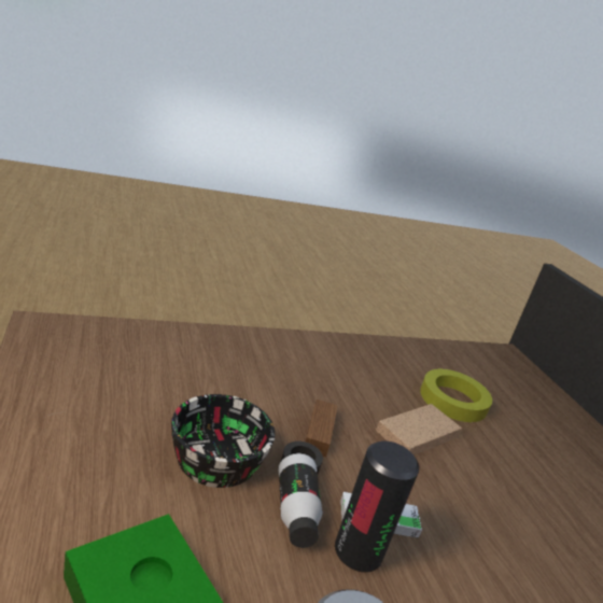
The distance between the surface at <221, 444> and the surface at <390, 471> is 24.9 centimeters.
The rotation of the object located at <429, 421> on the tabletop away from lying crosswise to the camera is 37 deg.
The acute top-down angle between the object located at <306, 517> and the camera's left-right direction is 86 deg.
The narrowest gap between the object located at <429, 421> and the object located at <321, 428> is 6.2 centimeters.
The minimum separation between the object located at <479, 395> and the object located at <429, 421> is 2.0 centimeters.
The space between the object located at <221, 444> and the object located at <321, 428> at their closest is 5.7 centimeters.
